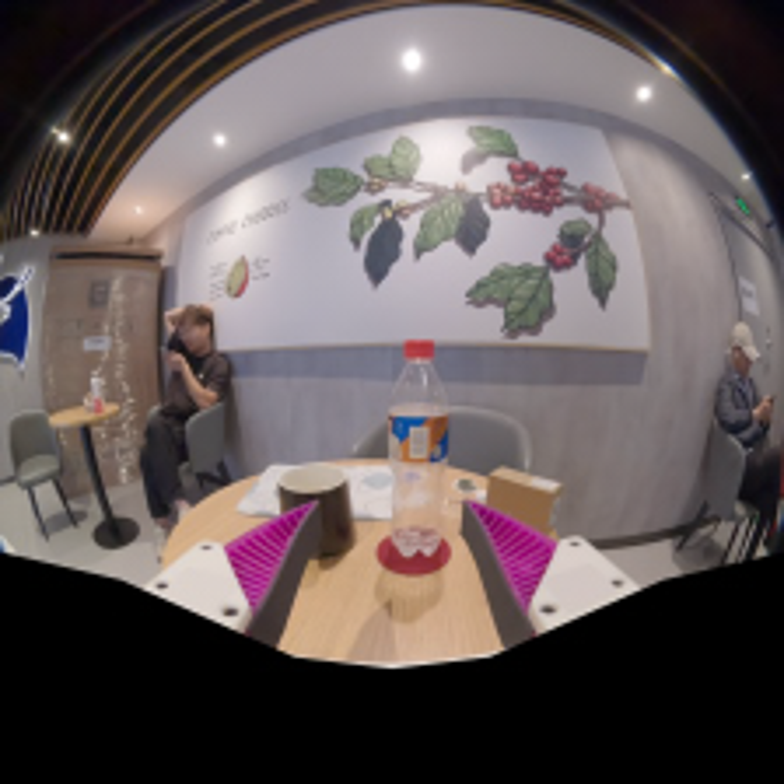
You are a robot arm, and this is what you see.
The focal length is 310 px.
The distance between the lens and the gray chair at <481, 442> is 1.103 m.
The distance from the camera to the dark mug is 0.347 m.
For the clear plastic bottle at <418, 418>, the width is 0.054 m.
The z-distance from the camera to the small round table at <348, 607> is 0.246 m.
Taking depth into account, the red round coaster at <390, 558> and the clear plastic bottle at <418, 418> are 0.182 m apart.
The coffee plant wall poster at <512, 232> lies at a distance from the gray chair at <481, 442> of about 0.872 m.
